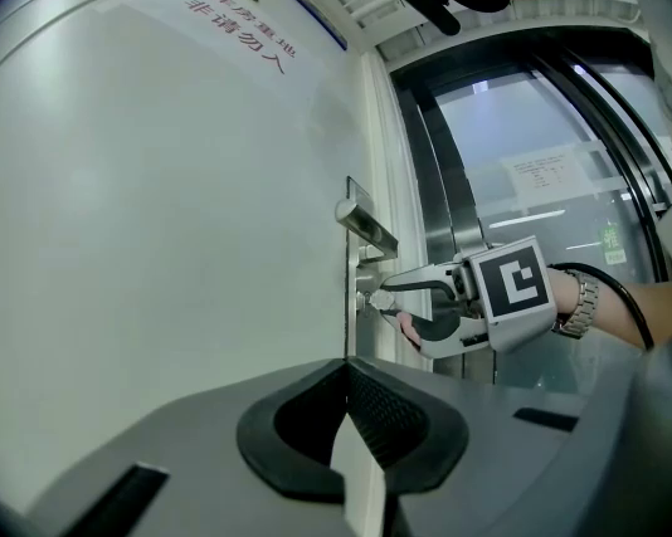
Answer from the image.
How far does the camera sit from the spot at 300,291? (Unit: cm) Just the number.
19.1
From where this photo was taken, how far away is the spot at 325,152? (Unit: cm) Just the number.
25.5
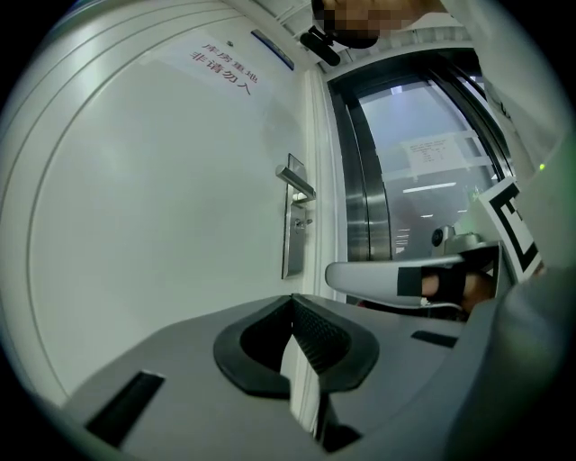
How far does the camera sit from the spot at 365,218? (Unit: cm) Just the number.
64.2
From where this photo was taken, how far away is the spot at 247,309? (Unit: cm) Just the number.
7.9
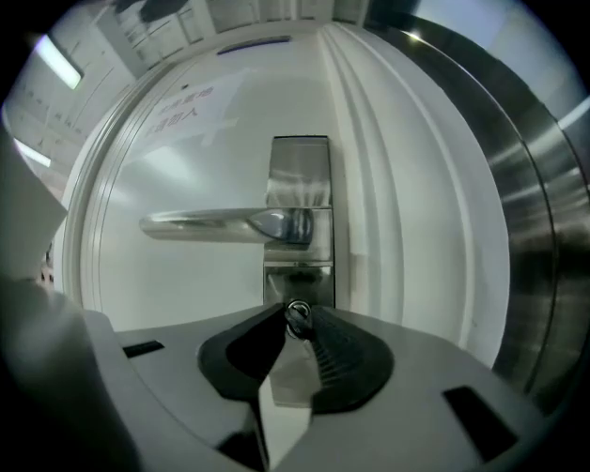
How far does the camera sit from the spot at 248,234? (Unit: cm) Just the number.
7.6
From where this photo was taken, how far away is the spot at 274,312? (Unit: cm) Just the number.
9.4
